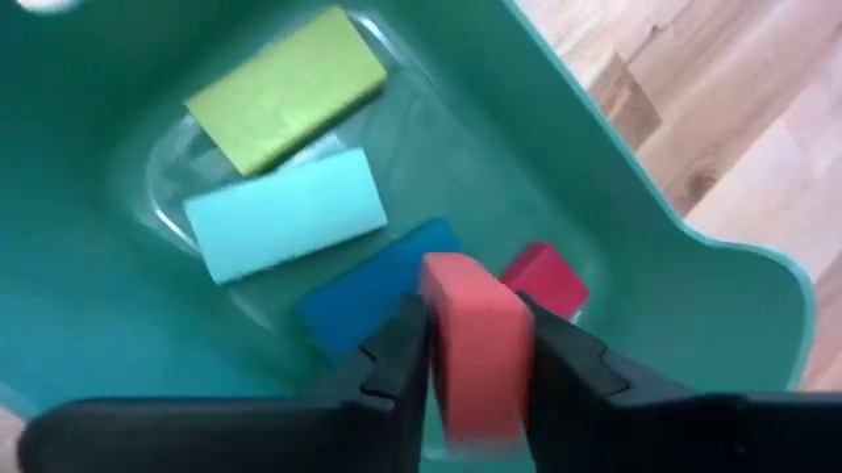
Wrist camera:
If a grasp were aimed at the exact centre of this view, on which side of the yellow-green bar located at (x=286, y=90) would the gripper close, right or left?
right
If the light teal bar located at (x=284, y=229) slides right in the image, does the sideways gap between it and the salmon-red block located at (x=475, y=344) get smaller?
yes
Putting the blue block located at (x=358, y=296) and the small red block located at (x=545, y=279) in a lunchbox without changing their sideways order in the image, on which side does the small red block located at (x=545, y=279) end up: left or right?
right
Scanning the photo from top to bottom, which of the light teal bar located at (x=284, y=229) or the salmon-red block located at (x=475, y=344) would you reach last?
the salmon-red block
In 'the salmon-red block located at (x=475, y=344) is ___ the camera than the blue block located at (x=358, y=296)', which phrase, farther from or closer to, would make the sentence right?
closer to
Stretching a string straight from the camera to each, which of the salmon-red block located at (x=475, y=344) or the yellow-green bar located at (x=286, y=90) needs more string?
the yellow-green bar
